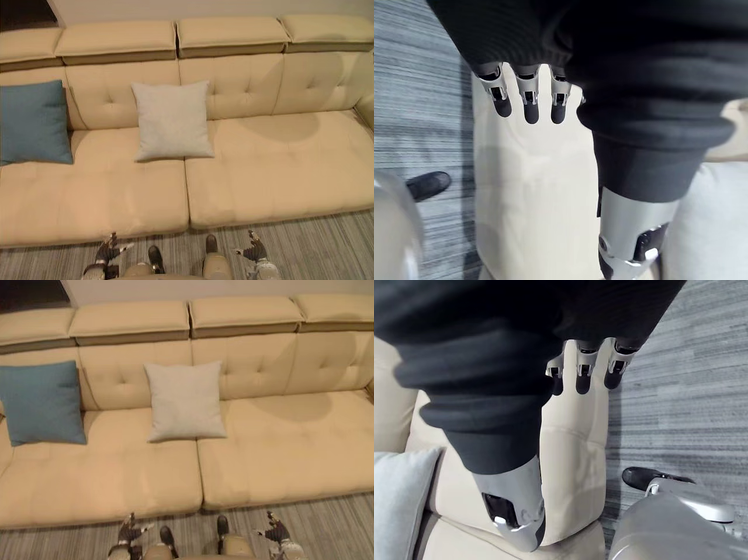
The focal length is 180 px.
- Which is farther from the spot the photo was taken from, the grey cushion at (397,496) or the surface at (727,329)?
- The surface at (727,329)
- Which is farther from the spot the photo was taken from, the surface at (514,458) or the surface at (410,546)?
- The surface at (410,546)
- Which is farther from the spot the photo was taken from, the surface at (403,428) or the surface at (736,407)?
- The surface at (403,428)
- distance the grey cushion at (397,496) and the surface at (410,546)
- Roughly 13.4 cm
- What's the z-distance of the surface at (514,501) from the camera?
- Roughly 7.2 cm
